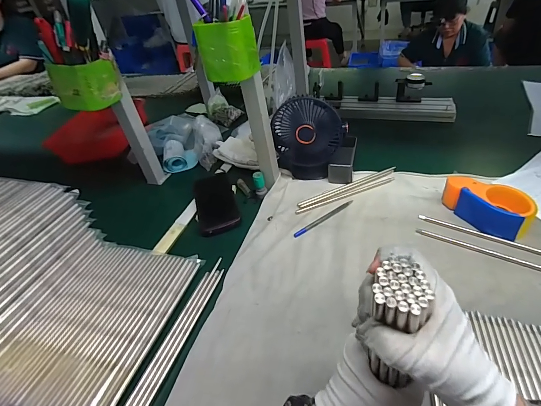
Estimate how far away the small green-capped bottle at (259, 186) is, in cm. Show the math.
Edges: (257, 171), (262, 198)
Real size across the line of sight: about 5.8 cm
Apparent size = sqrt((262 - 257)^2 + (198 - 171)^2) = 27 px
Focal length: about 310 px
Distance from the camera = focal length * real size / apparent size = 310 * 5.8 / 27 = 66.6 cm
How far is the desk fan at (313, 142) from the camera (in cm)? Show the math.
Edges: (308, 95), (308, 179)
Real size across the line of sight: about 18.1 cm
Apparent size = 179 - 95 = 84 px
Distance from the camera = focal length * real size / apparent size = 310 * 18.1 / 84 = 66.8 cm
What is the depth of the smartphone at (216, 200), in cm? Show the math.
Edges: (207, 176), (223, 232)
Real size across the line of sight: about 12.2 cm
Apparent size = sqrt((223 - 207)^2 + (232 - 176)^2) = 58 px
Distance from the camera = focal length * real size / apparent size = 310 * 12.2 / 58 = 65.2 cm
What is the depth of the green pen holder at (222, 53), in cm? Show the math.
Edges: (221, 22), (233, 83)
Real size across the line of sight: about 9.4 cm
Apparent size = sqrt((233 - 221)^2 + (83 - 22)^2) = 62 px
Distance from the camera = focal length * real size / apparent size = 310 * 9.4 / 62 = 47.0 cm
